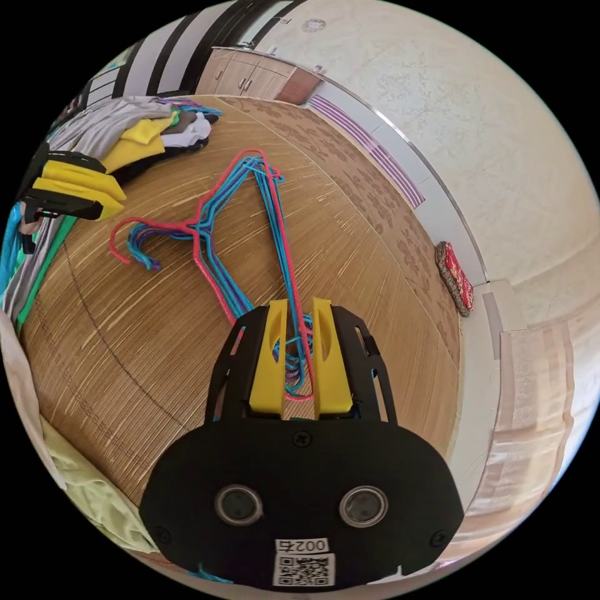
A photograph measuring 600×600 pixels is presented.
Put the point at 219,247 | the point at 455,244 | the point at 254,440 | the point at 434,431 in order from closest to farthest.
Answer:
the point at 254,440 → the point at 219,247 → the point at 434,431 → the point at 455,244

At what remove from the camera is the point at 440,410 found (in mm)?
586

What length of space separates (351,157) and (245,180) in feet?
3.31

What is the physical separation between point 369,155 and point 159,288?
1.76 metres

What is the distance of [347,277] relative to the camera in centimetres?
45.8

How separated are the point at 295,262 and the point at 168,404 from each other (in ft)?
1.14

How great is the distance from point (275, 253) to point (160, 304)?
0.23 m

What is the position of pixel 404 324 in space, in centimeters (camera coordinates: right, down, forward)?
(36.7, 7.6, 56.6)

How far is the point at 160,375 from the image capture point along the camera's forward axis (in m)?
0.18

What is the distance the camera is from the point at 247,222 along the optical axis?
333 millimetres

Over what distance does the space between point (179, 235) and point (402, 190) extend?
68.06 inches

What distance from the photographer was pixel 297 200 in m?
0.45

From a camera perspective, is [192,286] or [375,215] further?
[375,215]

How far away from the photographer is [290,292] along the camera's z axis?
11.89 inches

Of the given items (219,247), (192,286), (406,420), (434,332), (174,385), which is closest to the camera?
(174,385)

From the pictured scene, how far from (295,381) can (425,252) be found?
134.8cm

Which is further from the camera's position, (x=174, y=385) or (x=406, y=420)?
(x=406, y=420)

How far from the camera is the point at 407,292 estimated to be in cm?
65.8

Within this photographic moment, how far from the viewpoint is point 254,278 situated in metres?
0.31

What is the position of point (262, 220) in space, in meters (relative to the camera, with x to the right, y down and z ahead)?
(-0.087, -0.181, 0.355)

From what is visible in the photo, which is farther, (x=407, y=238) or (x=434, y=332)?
(x=407, y=238)

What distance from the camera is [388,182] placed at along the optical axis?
3.929 feet

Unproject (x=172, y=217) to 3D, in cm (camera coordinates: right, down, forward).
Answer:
(-24.0, -15.7, 24.7)
